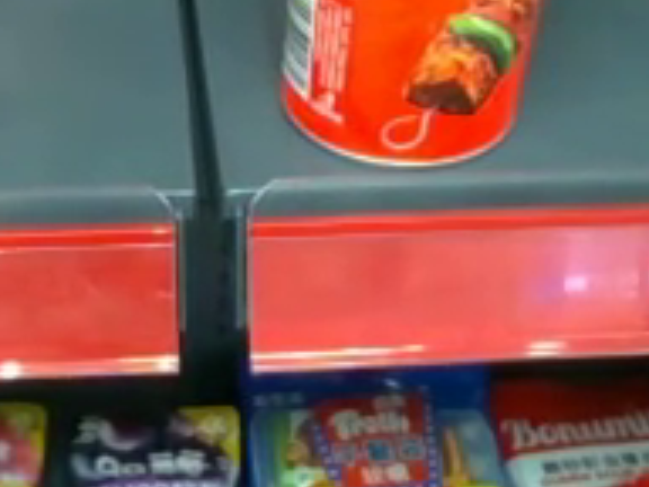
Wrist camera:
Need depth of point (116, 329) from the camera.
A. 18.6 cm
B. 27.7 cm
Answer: B
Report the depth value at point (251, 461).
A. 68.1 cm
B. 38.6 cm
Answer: A
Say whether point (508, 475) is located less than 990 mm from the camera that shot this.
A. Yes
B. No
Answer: A
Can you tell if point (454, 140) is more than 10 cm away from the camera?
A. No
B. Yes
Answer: B
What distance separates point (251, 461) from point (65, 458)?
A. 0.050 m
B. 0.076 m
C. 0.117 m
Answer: C
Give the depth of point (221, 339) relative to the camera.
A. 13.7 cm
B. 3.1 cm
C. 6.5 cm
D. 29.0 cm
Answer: D
